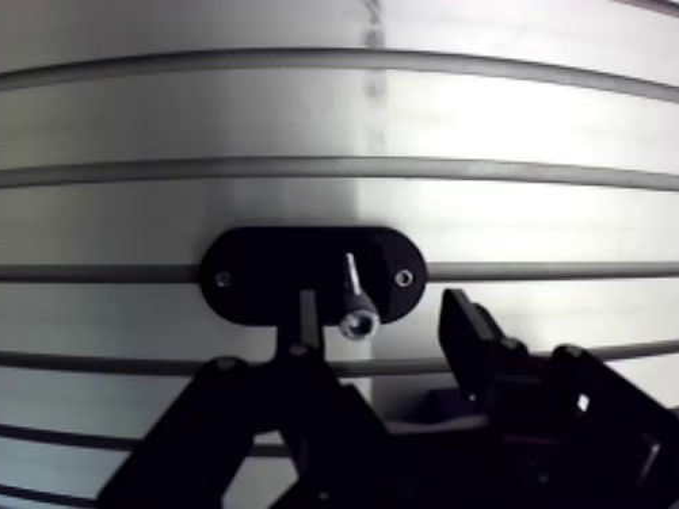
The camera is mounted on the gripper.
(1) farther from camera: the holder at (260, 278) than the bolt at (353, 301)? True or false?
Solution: True
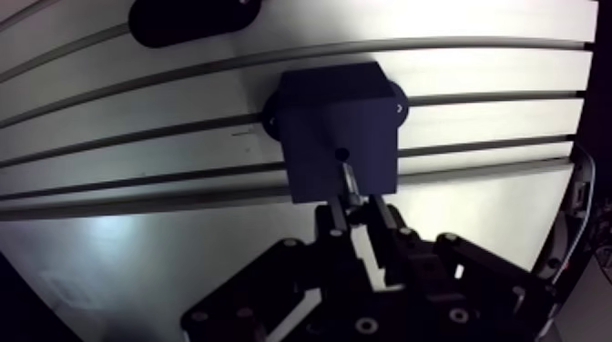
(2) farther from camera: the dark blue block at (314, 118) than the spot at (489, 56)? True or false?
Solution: False
